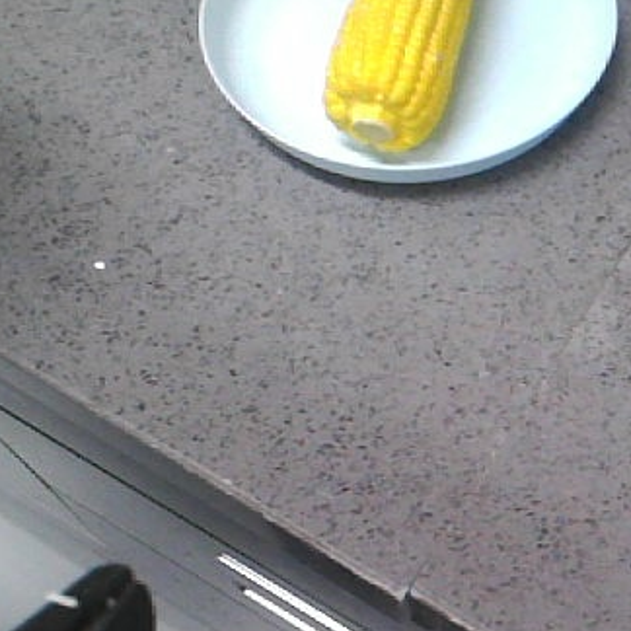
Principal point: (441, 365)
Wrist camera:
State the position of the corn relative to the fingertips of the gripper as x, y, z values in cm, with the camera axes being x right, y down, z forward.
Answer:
(-1.7, -16.8, 26.6)
